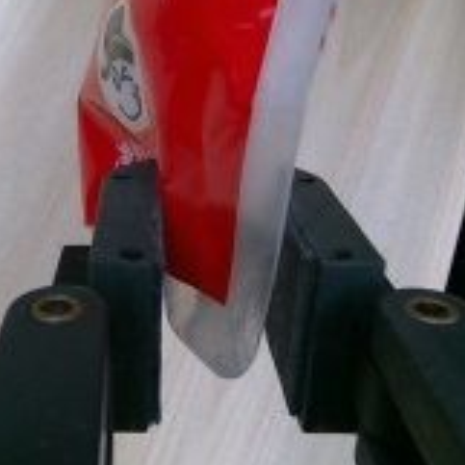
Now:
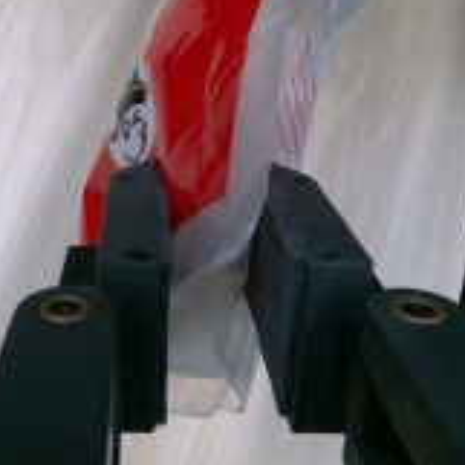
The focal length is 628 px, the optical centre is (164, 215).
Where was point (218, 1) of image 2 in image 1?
moved
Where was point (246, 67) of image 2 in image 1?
moved
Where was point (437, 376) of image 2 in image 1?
on the gripper
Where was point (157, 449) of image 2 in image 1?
hidden
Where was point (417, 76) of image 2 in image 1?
out of view
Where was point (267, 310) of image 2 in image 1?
on the gripper
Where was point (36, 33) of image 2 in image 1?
out of view
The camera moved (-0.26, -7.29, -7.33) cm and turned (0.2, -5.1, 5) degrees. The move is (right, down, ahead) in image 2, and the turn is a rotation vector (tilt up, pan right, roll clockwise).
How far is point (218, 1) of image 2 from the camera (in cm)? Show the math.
In image 1: it moved, so can't triangulate
Depth ≈ 10.6 cm
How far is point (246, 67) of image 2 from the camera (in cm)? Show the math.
In image 1: it moved, so can't triangulate
Depth ≈ 9.8 cm
